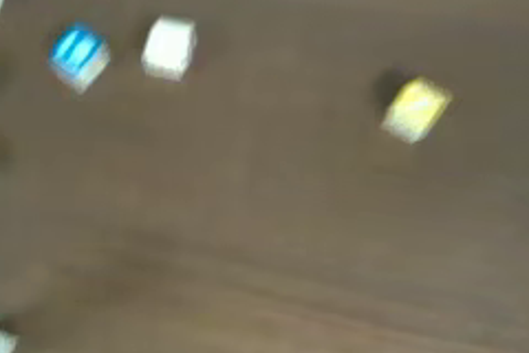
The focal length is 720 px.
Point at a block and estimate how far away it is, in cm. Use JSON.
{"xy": [168, 47], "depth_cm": 57.2}
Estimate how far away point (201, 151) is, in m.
0.573
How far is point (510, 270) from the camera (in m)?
0.526
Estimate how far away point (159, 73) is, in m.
0.599
